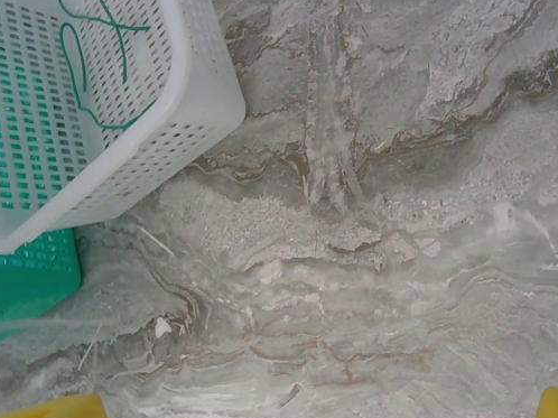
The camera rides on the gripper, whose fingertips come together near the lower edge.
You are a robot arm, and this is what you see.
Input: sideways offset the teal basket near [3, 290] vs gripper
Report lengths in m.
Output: Estimate: 0.269 metres left.
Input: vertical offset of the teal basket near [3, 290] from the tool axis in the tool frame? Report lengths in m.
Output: Go 0.121 metres down.
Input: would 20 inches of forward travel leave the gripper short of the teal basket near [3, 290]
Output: No
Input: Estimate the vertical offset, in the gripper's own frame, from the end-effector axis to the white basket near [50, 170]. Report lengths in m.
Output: Move 0.039 metres down.
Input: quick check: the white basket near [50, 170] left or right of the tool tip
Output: Left, no doubt.
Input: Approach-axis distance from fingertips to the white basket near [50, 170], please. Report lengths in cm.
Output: Approximately 33.9 centimetres.
